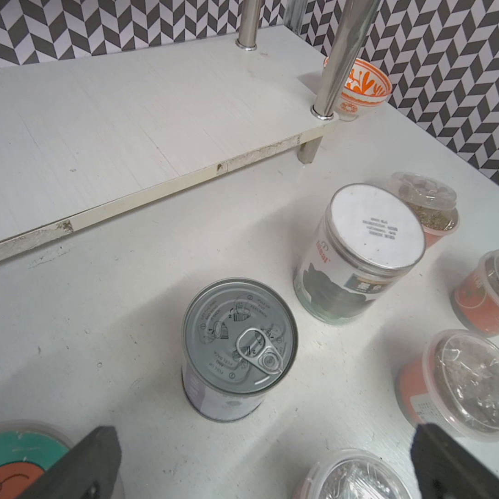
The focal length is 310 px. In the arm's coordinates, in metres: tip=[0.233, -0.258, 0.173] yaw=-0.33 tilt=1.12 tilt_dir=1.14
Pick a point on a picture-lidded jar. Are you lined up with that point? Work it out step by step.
Picture-lidded jar: pixel (366, 246)
Where the gripper would land, going straight down: (205, 469)
Offset right in the picture ≈ 0.104 m
Offset up in the picture ≈ 0.129 m
Picture right, in the arm's axes = (cos(yaw), sin(yaw)) = (cos(-0.33), sin(-0.33)) = (0.946, -0.324)
Picture up, in the arm's axes = (-sin(yaw), cos(yaw)) = (0.324, 0.946)
Move = offset right · picture right + offset up · picture up = 0.104 · (0.946, -0.324) + 0.129 · (0.324, 0.946) = (0.140, 0.088) m
New position = tip + move = (0.233, -0.258) + (0.140, 0.088) = (0.373, -0.170) m
Distance to move = √(0.140² + 0.088²) = 0.165 m
Lined up (within 0.02 m)? 0.165 ≥ 0.02, so no
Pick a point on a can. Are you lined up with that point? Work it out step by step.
Can: pixel (238, 328)
Where the gripper would land, going straight down: (205, 469)
Offset right in the picture ≈ 0.010 m
Offset up in the picture ≈ 0.066 m
Picture right, in the arm's axes = (cos(yaw), sin(yaw)) = (cos(-0.33), sin(-0.33)) = (0.946, -0.324)
Picture up, in the arm's axes = (-sin(yaw), cos(yaw)) = (0.324, 0.946)
Move = offset right · picture right + offset up · picture up = 0.010 · (0.946, -0.324) + 0.066 · (0.324, 0.946) = (0.031, 0.059) m
New position = tip + move = (0.233, -0.258) + (0.031, 0.059) = (0.264, -0.199) m
Distance to move = √(0.031² + 0.059²) = 0.067 m
Lined up (within 0.02 m)? 0.067 ≥ 0.02, so no
